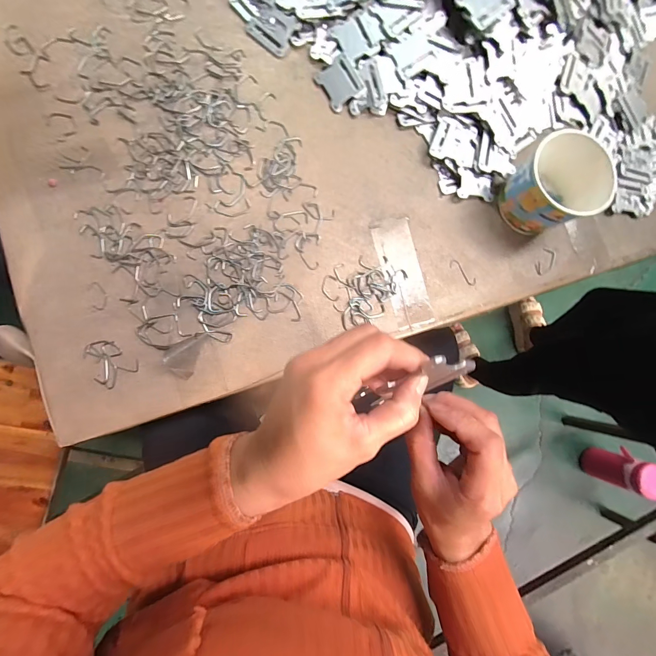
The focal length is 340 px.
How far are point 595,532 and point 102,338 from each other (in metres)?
1.754

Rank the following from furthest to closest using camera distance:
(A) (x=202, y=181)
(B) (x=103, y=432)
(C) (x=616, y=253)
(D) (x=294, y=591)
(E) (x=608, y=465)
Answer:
1. (E) (x=608, y=465)
2. (C) (x=616, y=253)
3. (A) (x=202, y=181)
4. (B) (x=103, y=432)
5. (D) (x=294, y=591)

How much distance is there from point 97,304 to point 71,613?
25.2 cm

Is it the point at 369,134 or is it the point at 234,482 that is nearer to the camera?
the point at 234,482

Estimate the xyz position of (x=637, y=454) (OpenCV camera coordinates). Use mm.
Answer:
(1035, 423, 1137)

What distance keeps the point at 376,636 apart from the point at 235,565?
145mm

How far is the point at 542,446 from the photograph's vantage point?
125.0 centimetres

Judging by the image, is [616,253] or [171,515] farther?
[616,253]

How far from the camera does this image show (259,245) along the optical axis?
372mm

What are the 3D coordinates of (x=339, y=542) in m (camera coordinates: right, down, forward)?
(0.010, 0.202, 0.320)

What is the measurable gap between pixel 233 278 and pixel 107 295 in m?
0.126

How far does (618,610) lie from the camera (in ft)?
4.724

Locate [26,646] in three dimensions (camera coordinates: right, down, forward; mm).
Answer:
(-155, 164, 175)

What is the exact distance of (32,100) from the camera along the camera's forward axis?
35.5cm

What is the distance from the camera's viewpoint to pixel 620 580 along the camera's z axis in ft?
4.488

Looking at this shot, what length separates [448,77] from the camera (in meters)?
0.393

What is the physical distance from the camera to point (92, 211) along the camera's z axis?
0.352 meters

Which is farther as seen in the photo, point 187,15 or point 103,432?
point 187,15

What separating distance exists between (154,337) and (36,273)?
0.128m

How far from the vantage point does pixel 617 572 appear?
136.8cm

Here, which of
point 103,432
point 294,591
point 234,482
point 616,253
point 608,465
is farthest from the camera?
point 608,465

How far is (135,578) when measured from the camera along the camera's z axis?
7.93 inches

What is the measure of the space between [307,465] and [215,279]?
246mm
